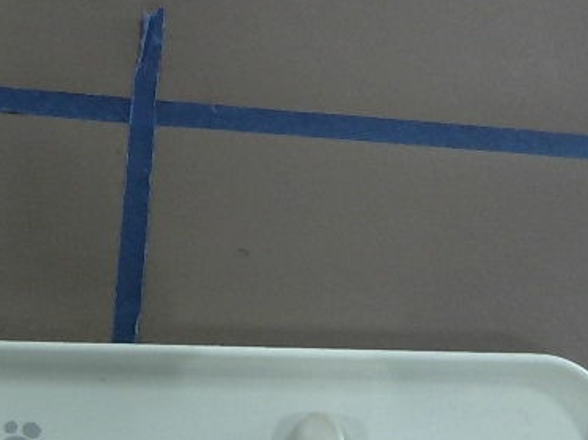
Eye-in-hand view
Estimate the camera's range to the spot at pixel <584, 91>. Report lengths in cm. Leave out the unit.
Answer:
30.6
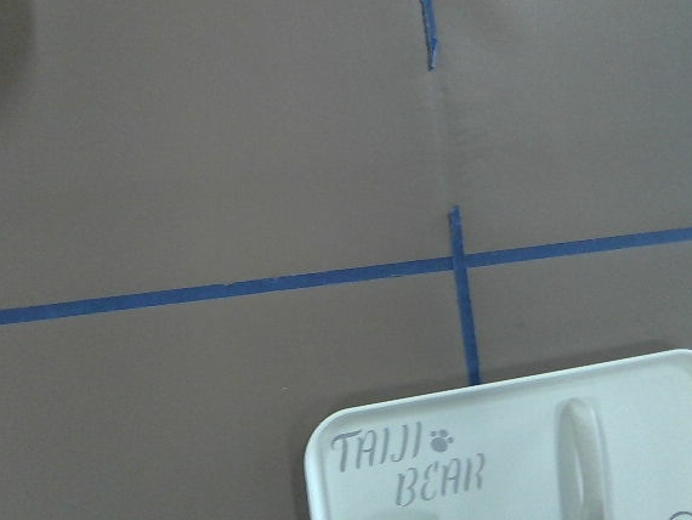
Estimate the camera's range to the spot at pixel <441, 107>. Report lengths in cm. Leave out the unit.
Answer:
42.1
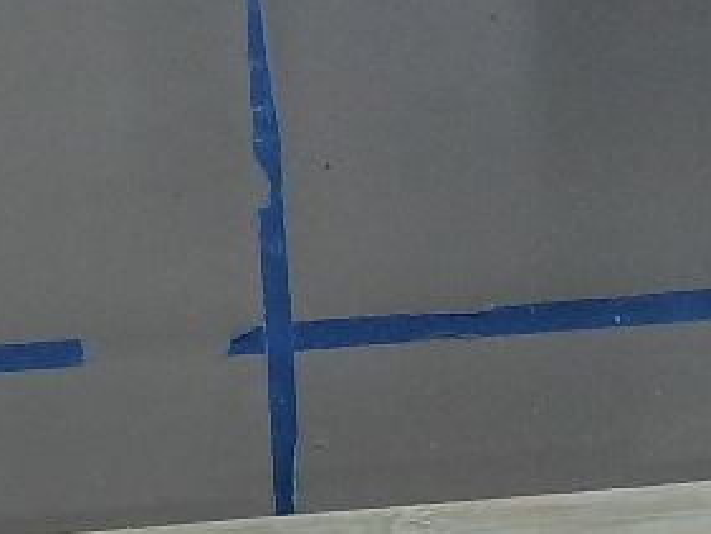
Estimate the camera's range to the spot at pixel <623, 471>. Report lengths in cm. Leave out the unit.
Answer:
37.2
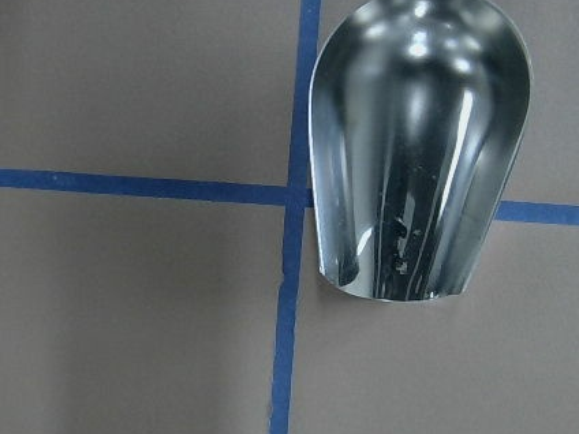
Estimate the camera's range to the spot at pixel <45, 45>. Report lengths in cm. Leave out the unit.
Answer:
32.8
